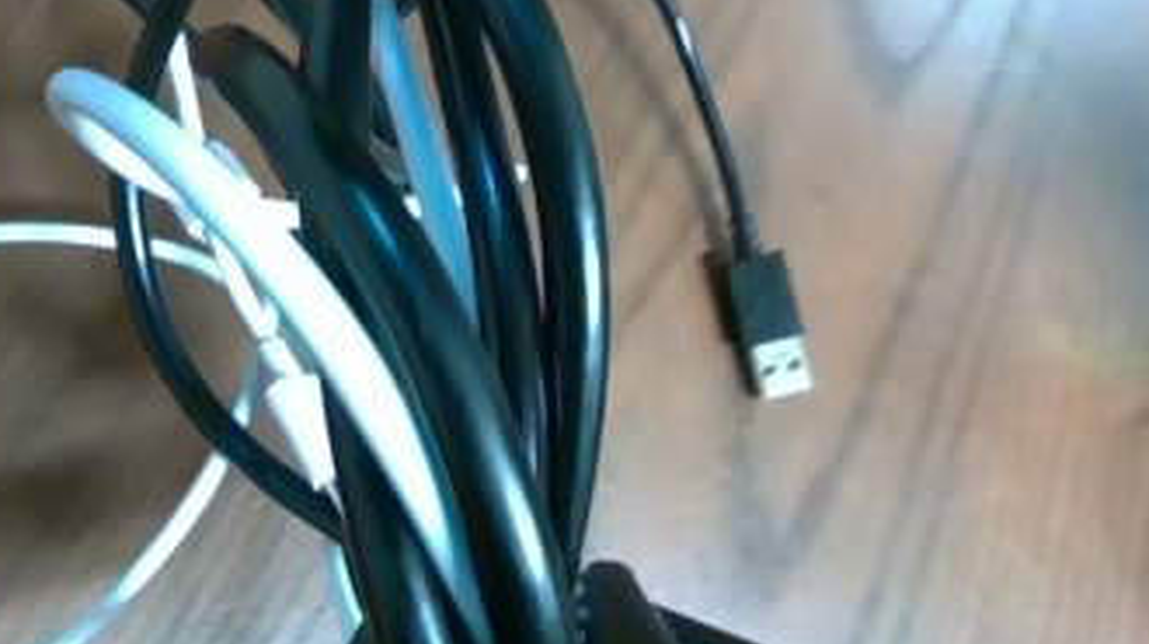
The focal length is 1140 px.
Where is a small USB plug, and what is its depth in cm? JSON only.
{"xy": [760, 290], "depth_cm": 26.7}
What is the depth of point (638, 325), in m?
0.26
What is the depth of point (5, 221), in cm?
19.7
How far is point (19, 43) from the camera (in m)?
0.21
